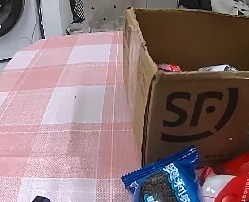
From the look of it, point (3,36) is 181 cm from the camera.
From the look of it, the washing machine at (3,0) is 168 cm from the camera.
From the look of it, the open cardboard box at (244,109) is 19 cm from the camera.
From the look of it, point (243,164) is 21 cm from the camera.
From the look of it, point (114,180) is 25 cm from the camera.
From the look of it, point (68,162) is 27 cm from the camera.
